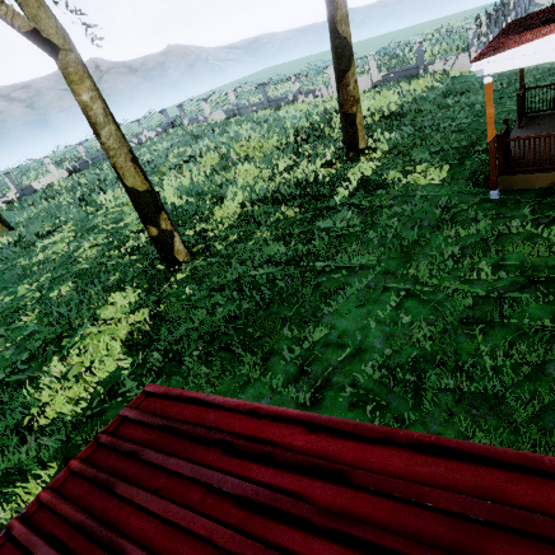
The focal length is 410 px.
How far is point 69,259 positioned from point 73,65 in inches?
311

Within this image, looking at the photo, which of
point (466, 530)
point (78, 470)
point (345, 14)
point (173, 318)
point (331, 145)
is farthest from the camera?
point (331, 145)

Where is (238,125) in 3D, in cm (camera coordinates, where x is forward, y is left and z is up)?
(3062, 278, 1138)

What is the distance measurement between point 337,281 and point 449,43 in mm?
32457

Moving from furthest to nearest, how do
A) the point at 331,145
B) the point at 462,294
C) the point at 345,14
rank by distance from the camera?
1. the point at 331,145
2. the point at 345,14
3. the point at 462,294

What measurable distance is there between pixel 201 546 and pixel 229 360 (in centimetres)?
634

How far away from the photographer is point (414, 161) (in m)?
13.5

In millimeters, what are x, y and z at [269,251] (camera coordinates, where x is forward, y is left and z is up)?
(11151, 184, 725)

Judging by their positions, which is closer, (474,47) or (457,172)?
(457,172)

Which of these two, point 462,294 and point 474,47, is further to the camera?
point 474,47

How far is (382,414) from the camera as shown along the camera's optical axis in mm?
5565

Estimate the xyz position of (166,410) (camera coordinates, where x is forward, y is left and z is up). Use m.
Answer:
(2.24, 0.58, -0.70)

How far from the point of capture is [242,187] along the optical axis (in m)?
16.5

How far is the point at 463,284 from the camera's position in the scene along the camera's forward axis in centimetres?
727

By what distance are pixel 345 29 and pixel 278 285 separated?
9746 millimetres

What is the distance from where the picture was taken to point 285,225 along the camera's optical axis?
12.2m

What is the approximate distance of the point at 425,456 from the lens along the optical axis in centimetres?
131

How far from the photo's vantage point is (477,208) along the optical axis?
944 centimetres

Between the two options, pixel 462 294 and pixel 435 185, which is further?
pixel 435 185

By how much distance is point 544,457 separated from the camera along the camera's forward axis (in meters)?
1.12

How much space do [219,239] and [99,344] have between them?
477cm

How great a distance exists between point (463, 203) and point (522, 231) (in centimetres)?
210

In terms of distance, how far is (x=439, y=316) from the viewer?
22.3ft
